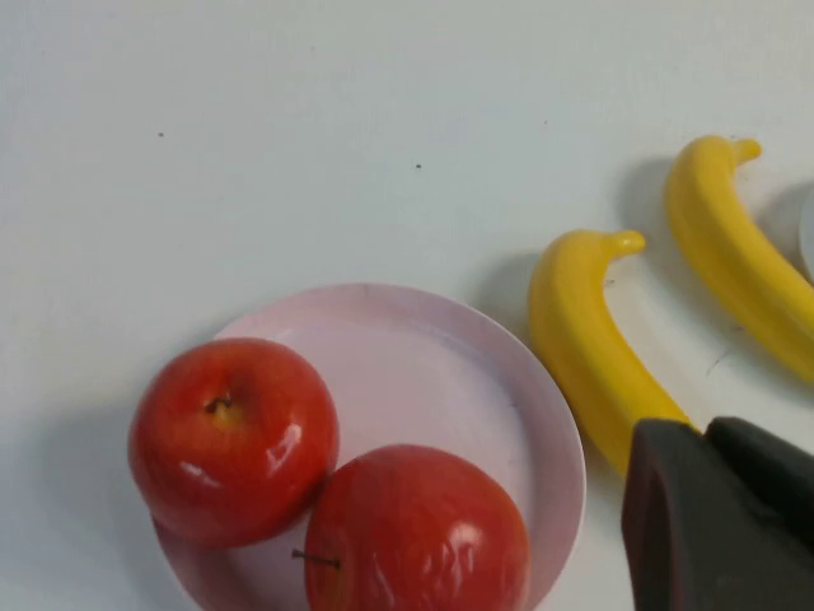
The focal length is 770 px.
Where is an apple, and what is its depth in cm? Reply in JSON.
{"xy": [233, 446], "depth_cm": 27.2}
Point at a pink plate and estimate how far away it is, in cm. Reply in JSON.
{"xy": [416, 368], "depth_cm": 38.1}
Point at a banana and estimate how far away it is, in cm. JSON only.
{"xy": [770, 298], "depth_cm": 39.3}
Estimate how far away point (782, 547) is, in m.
0.077
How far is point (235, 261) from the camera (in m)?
0.418
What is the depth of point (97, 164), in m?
0.453
